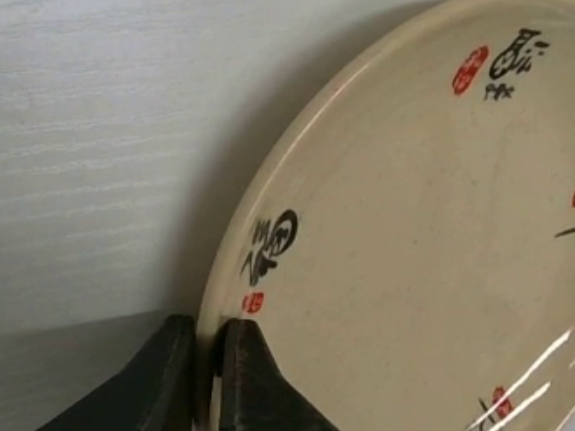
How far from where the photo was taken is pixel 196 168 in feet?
0.457

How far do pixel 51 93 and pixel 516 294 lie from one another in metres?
0.140

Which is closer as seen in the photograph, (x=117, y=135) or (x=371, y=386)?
(x=117, y=135)

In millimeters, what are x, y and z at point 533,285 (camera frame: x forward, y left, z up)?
(202, -71, -20)

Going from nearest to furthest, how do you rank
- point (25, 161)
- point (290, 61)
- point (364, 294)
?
point (25, 161), point (290, 61), point (364, 294)

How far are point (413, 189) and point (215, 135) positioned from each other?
0.172 feet

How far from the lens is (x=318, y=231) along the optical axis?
0.155m

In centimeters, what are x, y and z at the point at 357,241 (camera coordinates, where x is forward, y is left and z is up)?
(16.3, -1.6, -0.6)

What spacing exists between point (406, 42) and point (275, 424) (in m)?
0.088

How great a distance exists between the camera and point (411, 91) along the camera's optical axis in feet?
0.499

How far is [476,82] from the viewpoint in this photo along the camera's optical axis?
0.526 ft

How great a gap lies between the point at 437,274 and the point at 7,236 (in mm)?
108

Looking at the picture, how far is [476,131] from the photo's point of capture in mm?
169

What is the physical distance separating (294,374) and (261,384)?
65 millimetres

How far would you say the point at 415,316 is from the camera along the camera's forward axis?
0.597ft

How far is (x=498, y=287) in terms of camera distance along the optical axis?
0.195 meters

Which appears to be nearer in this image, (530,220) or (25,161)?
(25,161)

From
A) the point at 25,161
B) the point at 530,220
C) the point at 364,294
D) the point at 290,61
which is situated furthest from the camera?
the point at 530,220

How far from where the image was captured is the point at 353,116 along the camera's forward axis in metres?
0.146

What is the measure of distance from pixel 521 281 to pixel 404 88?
79 mm

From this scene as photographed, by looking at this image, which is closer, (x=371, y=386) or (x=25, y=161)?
(x=25, y=161)

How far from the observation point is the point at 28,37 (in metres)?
0.114

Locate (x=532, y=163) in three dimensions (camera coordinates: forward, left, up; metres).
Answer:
(0.183, -0.063, 0.013)
